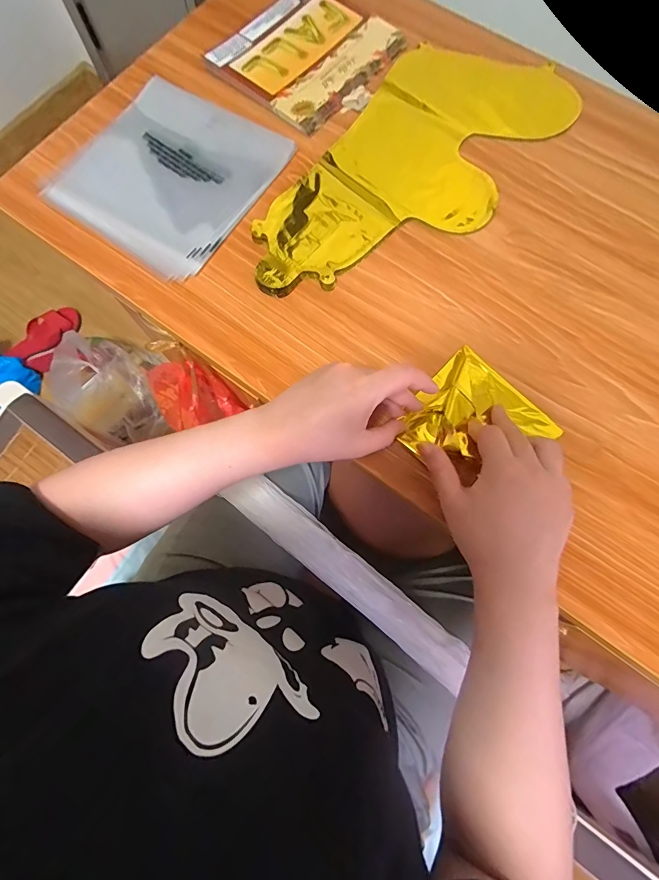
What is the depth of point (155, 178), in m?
0.44
